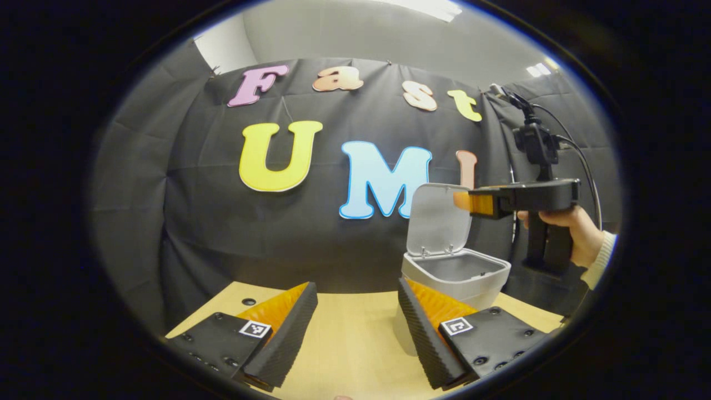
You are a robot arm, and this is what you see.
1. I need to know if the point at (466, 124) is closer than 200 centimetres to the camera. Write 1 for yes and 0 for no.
1
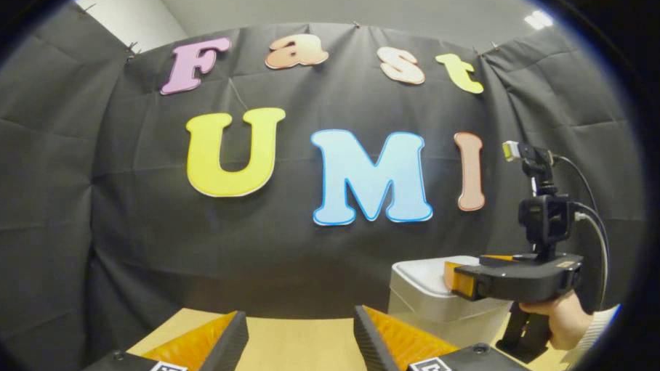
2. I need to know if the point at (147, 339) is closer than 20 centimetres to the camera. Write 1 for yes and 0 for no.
0
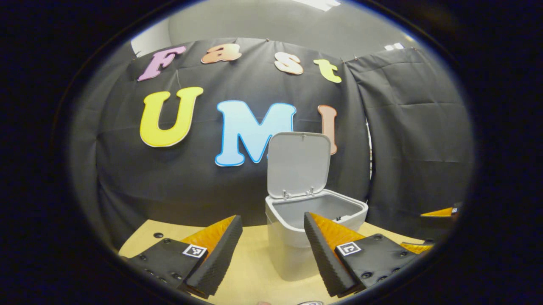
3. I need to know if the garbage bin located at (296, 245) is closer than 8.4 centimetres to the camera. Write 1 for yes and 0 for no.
0
